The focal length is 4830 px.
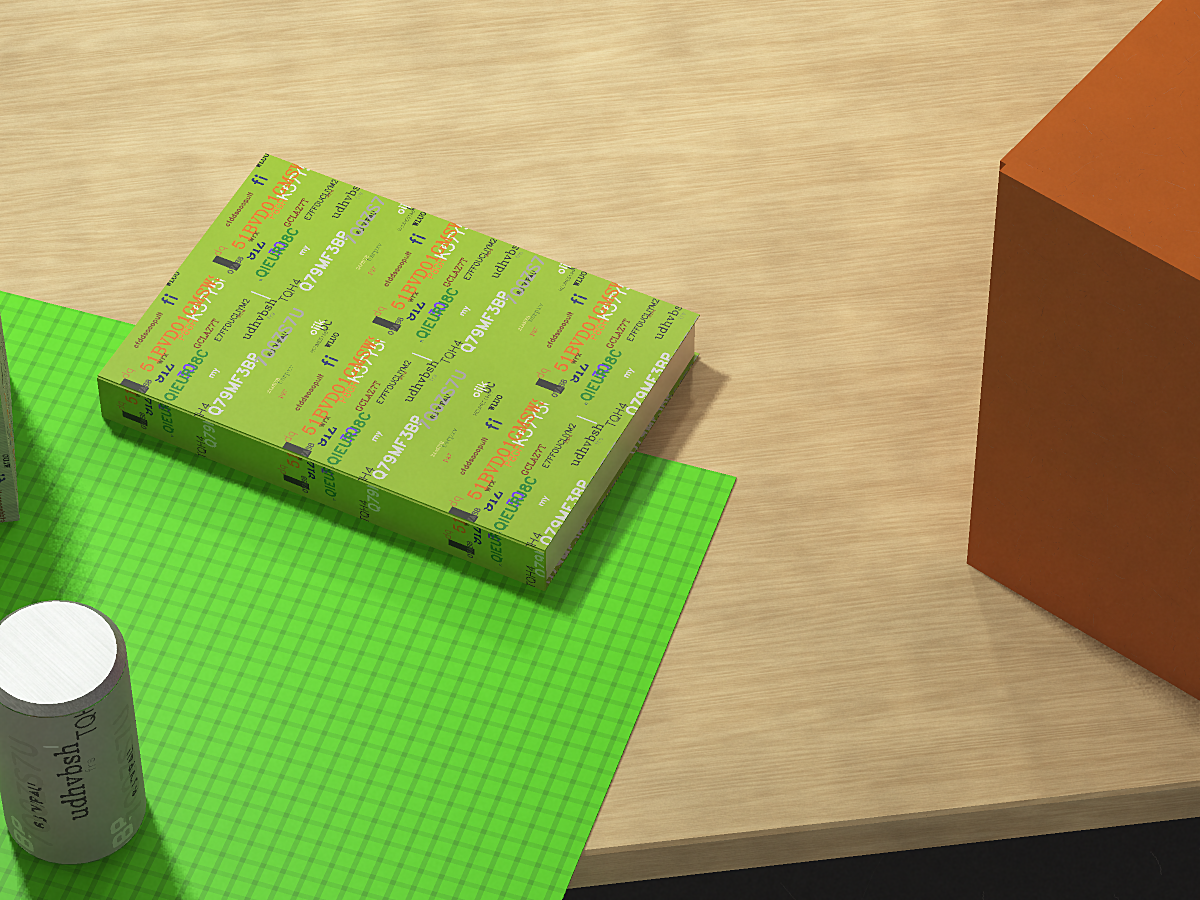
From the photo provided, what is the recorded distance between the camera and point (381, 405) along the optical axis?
2.37 meters

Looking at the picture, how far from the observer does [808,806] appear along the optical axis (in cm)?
225.5

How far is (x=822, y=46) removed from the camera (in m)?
2.58

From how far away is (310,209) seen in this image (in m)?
2.46

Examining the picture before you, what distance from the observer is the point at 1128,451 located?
2.21 meters

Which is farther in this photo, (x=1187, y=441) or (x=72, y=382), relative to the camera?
(x=72, y=382)

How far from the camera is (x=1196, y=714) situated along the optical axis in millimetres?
2288

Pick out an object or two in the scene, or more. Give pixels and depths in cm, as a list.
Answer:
- can [68, 734]: 215.4 cm

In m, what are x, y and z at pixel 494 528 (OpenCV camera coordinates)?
(-0.051, 0.038, 2.323)

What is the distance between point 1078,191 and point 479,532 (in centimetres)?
36.9

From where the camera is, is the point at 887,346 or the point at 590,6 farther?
the point at 590,6

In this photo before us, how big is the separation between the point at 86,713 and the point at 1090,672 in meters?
0.49

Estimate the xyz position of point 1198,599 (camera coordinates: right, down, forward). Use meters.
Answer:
(0.278, 0.069, 2.242)

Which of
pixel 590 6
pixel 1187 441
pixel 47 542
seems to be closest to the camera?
pixel 1187 441

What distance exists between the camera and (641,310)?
2413 millimetres

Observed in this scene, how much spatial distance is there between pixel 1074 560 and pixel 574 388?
0.879 ft

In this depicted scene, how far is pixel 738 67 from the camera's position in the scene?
8.420 ft

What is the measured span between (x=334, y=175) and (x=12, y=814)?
450mm
